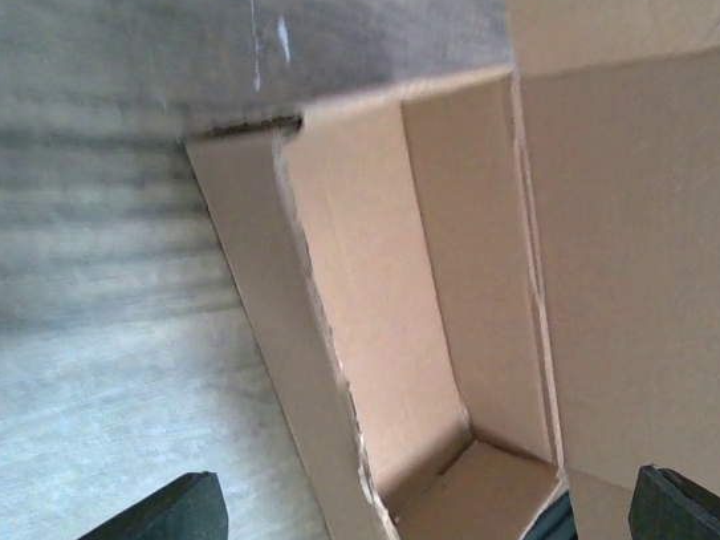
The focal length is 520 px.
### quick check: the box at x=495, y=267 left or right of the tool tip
right

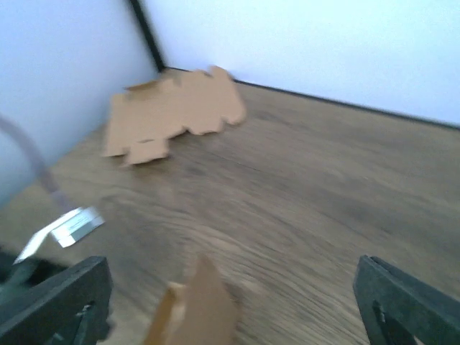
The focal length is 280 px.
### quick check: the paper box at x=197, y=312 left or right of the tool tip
left

